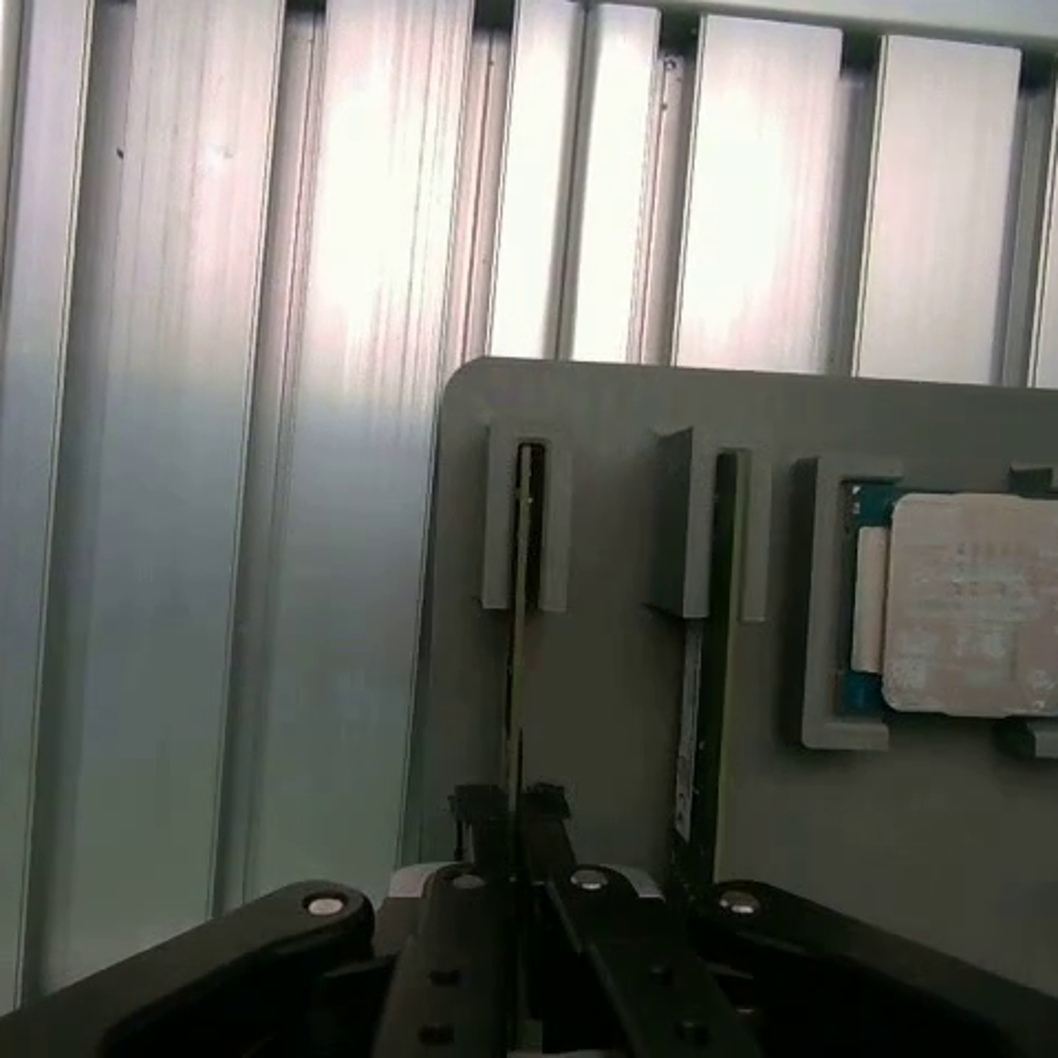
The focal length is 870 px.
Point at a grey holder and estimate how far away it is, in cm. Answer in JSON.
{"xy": [624, 439], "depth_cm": 17.5}
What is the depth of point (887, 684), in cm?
16.4
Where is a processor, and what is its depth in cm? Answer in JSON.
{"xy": [988, 602], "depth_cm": 16.4}
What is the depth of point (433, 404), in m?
0.18
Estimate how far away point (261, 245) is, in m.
0.18
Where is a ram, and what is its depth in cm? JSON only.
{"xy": [516, 657], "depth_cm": 15.4}
